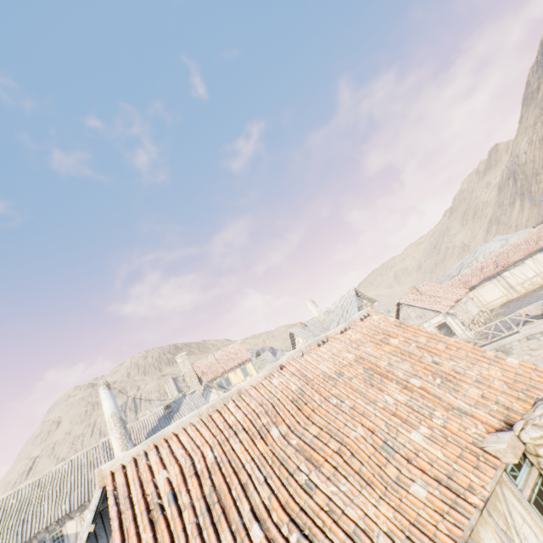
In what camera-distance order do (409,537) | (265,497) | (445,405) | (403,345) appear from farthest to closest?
(403,345) > (445,405) > (265,497) > (409,537)

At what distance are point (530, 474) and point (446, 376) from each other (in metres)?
1.85

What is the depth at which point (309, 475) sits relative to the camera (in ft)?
14.2

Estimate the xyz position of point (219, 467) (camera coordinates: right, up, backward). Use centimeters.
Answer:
(-89, -335, -464)

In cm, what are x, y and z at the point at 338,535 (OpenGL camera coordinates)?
(87, -346, -355)

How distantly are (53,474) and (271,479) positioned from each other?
23.3 meters

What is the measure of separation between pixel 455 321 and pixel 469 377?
21925 mm

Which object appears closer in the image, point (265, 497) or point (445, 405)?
point (265, 497)

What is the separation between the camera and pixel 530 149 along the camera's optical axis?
61.5 metres

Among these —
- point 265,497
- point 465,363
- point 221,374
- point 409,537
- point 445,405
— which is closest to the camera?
point 409,537

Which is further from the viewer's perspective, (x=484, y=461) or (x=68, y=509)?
(x=68, y=509)

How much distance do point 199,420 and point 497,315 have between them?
30214mm

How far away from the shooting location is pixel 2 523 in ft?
52.5

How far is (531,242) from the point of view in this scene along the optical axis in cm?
2669

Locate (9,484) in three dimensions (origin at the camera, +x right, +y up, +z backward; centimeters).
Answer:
(-7484, -6101, -7762)

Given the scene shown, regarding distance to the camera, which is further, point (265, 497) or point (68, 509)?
point (68, 509)

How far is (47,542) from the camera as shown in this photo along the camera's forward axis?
15438mm

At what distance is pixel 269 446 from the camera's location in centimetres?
491

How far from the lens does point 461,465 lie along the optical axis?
4.13 meters

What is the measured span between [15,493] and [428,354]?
2661cm

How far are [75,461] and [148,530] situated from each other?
22068 mm

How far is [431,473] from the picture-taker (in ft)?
13.5

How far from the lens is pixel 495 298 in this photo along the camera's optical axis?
1139 inches
